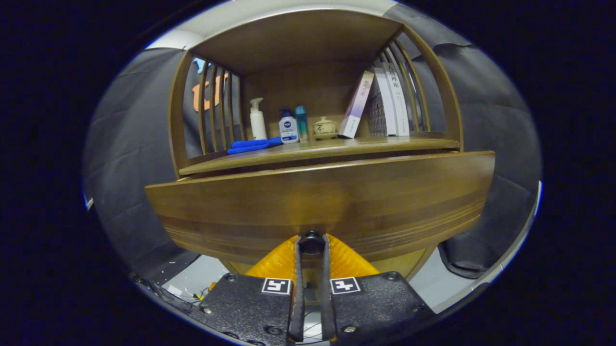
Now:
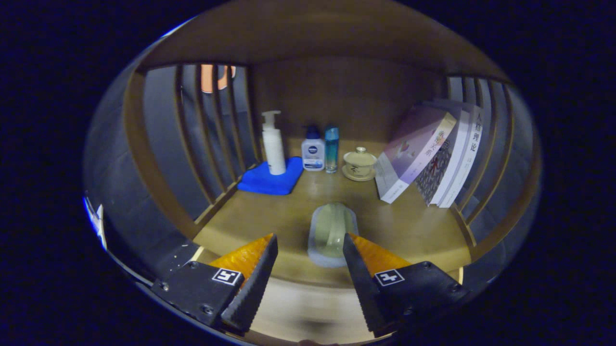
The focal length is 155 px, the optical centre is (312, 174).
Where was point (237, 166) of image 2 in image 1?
[229, 141]
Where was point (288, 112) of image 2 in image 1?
[268, 105]
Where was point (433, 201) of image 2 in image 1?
[389, 131]
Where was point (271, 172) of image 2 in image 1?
[255, 139]
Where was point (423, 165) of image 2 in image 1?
[363, 102]
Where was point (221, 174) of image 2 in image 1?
[218, 137]
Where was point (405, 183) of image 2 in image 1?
[356, 117]
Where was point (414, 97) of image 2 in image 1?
[354, 80]
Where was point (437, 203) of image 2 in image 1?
[395, 132]
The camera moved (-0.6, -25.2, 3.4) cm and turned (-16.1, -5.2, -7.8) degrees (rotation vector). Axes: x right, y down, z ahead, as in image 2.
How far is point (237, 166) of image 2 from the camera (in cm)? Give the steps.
Match in image 1: (229, 141)
Lens distortion: too large to triangulate
Depth ≈ 36.1 cm
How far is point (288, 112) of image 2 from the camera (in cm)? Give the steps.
Match in image 1: (268, 105)
Lens distortion: too large to triangulate
Depth ≈ 37.1 cm
